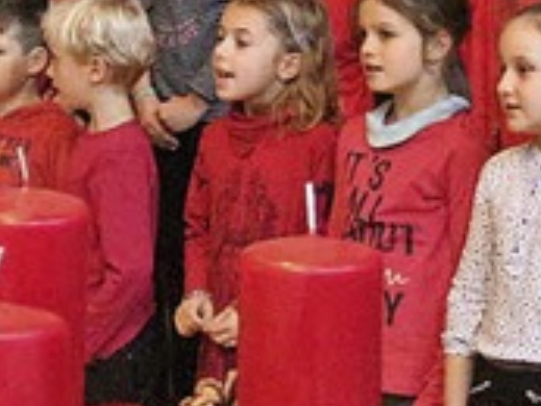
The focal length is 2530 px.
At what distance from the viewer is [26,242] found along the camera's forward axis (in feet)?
4.36

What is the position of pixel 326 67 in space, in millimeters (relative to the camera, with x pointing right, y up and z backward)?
(79, 191, -3550)

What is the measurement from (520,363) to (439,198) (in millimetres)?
273

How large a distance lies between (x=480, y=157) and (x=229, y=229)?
1.39 feet

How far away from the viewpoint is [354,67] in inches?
158

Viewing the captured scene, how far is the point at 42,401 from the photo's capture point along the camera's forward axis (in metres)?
1.09

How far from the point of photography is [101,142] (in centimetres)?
365

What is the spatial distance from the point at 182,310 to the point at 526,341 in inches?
22.5

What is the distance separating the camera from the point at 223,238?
351cm

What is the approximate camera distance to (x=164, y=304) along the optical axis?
4.55 metres

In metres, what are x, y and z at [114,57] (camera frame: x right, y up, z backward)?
(-0.23, 0.21, -3.69)

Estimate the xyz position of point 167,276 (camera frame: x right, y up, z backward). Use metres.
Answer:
(-0.18, -0.13, -4.51)

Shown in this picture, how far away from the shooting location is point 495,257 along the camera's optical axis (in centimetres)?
306

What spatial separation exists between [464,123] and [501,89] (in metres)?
0.22

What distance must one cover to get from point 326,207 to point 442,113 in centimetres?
27

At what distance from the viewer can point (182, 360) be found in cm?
454

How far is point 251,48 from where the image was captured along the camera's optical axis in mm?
3469

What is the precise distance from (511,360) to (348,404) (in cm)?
185
